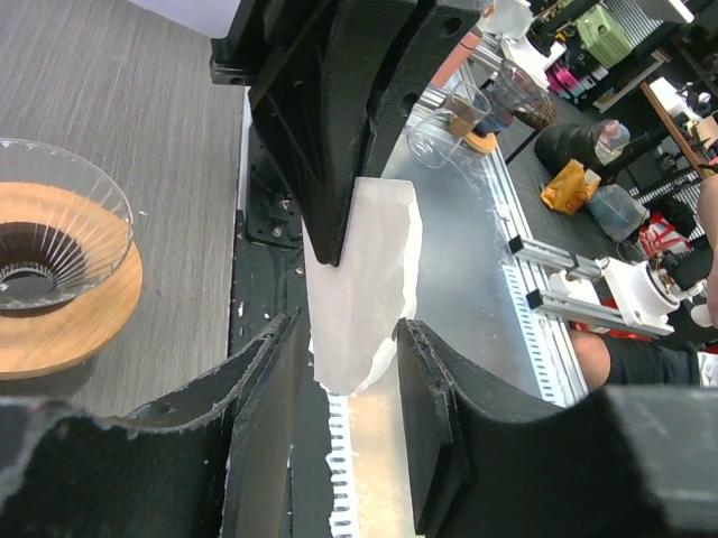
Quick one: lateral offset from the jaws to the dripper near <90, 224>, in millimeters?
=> Left by 150 millimeters
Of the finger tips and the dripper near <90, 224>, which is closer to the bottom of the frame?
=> The finger tips
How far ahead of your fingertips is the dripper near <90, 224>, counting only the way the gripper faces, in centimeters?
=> 10.0 centimeters
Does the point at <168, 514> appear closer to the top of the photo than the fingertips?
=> No
